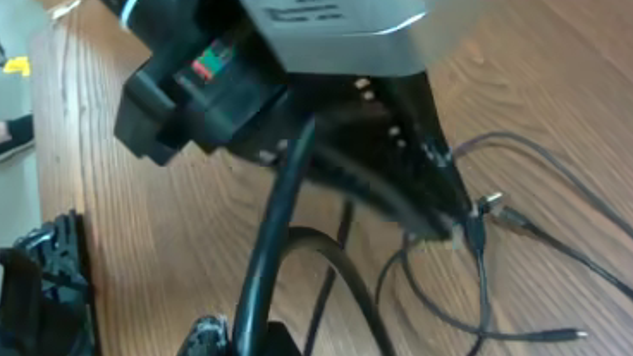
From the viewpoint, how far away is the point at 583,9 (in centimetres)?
59.5

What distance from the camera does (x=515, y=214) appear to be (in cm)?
51.4

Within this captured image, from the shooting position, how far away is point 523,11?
614 mm

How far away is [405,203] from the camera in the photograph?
0.590 ft

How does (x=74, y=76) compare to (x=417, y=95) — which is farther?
(x=74, y=76)

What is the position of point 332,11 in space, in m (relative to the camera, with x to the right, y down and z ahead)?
(0.003, -0.031, 0.101)

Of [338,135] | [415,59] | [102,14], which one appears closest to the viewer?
[415,59]

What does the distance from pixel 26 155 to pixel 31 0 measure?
918 millimetres

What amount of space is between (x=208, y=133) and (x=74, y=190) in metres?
0.601

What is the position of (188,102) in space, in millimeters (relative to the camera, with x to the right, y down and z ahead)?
(-33, -20, 140)

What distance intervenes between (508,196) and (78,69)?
0.609 m

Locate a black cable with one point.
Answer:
(264, 269)

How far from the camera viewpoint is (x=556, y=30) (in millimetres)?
593

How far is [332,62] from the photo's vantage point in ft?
0.382

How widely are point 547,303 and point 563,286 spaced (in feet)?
0.062

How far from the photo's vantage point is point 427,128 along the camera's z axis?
0.563ft

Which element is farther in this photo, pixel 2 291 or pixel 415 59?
pixel 2 291

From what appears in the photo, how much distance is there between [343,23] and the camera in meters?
0.102
